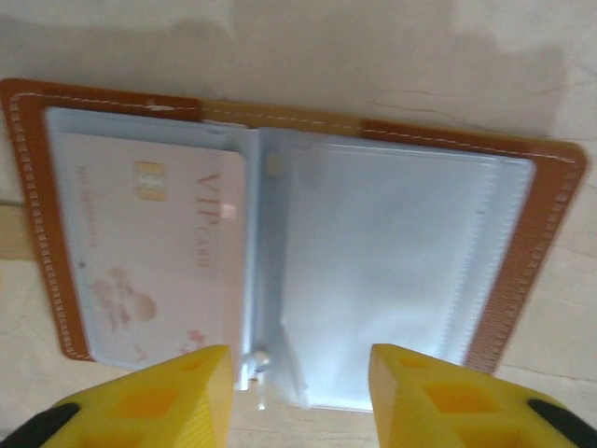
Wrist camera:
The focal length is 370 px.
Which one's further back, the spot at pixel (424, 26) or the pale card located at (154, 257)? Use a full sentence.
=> Of the spot at pixel (424, 26) and the pale card located at (154, 257), the one farther from the camera is the pale card located at (154, 257).
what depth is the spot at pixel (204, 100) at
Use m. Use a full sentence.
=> From the viewpoint of this photo, the spot at pixel (204, 100) is 0.101 metres away.
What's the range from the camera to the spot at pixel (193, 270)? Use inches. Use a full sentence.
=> The spot at pixel (193, 270) appears at a camera distance of 4.4 inches.
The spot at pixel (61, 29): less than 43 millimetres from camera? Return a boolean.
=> False
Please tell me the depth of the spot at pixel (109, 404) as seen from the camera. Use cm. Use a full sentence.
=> From the lens, the spot at pixel (109, 404) is about 6.4 centimetres away.
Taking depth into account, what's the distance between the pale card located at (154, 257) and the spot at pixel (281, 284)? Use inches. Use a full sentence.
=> A straight line from the pale card located at (154, 257) to the spot at pixel (281, 284) would be 1.6 inches long.
